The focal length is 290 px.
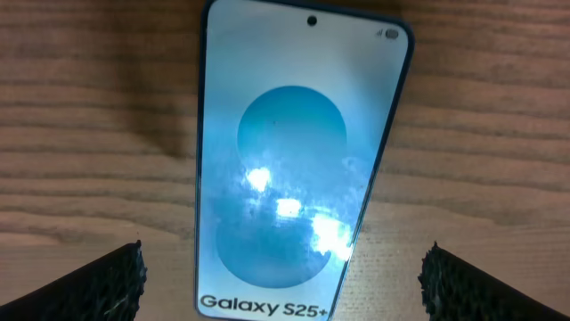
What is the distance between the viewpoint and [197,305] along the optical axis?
15.3 centimetres

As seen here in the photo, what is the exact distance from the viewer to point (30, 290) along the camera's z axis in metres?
0.154

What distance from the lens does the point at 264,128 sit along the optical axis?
113 mm

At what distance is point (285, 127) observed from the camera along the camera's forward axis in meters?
0.113

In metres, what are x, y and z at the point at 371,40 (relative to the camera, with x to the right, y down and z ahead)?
(0.030, -0.042, 0.101)

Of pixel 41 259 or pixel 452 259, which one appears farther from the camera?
pixel 41 259

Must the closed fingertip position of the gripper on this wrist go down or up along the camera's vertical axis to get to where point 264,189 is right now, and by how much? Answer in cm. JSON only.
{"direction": "up", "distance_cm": 2.1}

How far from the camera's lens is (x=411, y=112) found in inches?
4.79

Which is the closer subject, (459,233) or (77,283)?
(77,283)

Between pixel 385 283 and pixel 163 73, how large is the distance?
0.154 metres

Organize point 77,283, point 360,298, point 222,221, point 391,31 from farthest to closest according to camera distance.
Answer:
1. point 360,298
2. point 222,221
3. point 391,31
4. point 77,283

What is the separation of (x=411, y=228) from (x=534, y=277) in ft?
0.285

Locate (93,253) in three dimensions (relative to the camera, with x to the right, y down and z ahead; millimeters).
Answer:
(-99, 47, 146)

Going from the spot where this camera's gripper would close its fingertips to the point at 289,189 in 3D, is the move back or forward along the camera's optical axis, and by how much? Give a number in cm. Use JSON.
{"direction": "forward", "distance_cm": 2.9}

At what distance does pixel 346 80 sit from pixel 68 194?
133mm

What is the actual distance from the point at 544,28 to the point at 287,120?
0.343 ft

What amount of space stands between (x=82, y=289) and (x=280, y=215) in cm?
7.7

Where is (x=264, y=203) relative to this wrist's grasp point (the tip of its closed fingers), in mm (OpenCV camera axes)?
(-9, -15, 32)

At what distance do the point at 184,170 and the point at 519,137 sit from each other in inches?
5.91

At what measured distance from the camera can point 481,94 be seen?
4.70 inches

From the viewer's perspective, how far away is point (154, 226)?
14.0 centimetres

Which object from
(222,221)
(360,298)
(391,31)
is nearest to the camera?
(391,31)

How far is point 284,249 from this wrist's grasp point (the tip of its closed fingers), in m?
0.044

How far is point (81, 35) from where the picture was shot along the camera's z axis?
0.345 feet

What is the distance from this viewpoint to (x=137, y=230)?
0.461 ft

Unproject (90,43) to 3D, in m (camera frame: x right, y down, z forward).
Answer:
(-0.073, -0.044, 0.106)

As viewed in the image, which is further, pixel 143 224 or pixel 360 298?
pixel 360 298
